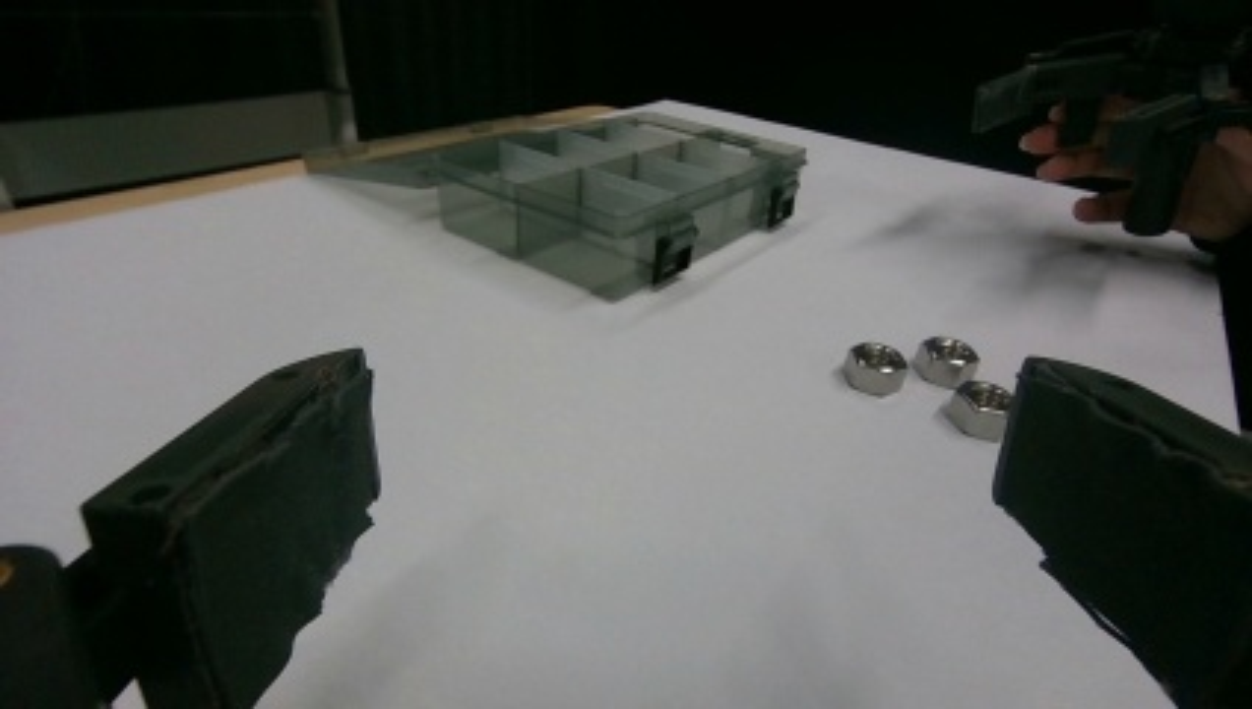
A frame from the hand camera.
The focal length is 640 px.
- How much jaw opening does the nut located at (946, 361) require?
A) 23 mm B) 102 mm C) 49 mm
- A
